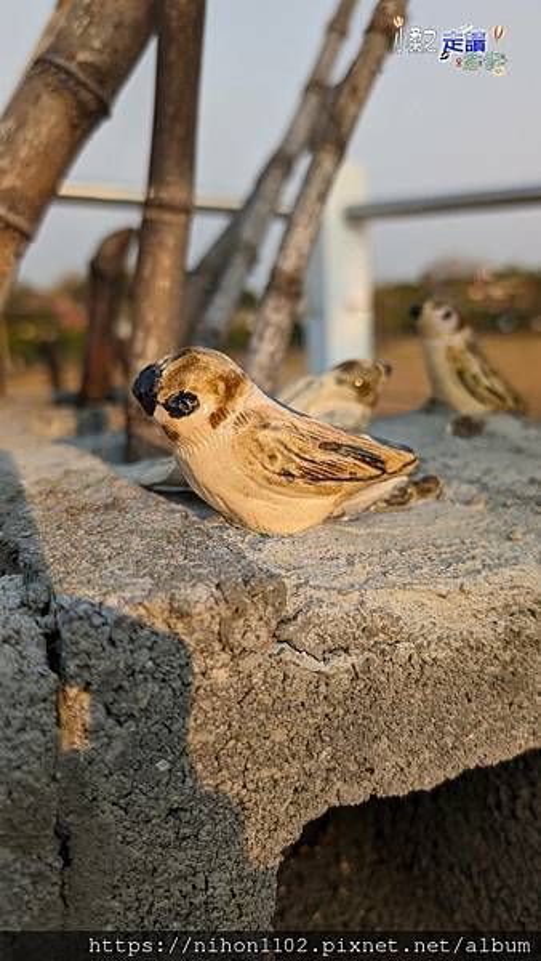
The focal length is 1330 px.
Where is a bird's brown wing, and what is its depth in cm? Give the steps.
Pixel: (317, 454)
Edges: (234, 441), (412, 468)
Span in pixels = √((412 − 234)² + (468 − 441)²) = 180 px
True span ≈ 6.9 cm
Depth = focal length × true span / span in pixels = 1330 × 6.9 / 180 = 51.0 cm
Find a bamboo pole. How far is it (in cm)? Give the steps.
Pixel: (104, 314)
Edges: (93, 402), (116, 231)
Span in pixels = √((116 − 93)² + (402 − 231)²) = 173 px
True span ≈ 11.3 cm
Depth = focal length × true span / span in pixels = 1330 × 11.3 / 173 = 86.9 cm
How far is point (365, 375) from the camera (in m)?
0.646
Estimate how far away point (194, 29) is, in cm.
62.0
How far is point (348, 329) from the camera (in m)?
1.095
